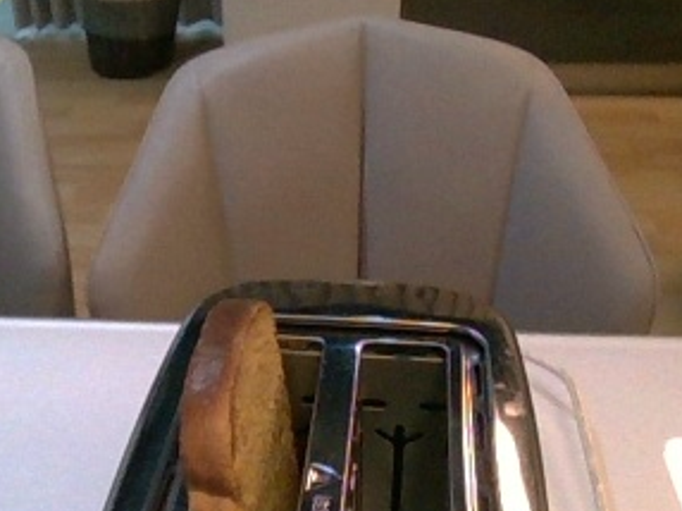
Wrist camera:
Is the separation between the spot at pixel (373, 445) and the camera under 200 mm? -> No.
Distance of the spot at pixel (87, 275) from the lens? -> Around 856 mm.
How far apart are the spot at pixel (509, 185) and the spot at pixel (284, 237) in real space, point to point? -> Around 219 mm.
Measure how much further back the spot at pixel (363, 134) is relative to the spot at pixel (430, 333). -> Around 510 mm.
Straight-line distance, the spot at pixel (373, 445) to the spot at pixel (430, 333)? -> Around 60 mm.
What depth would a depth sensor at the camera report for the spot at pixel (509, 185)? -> Around 914 mm.
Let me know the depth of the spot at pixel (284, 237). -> Around 935 mm.
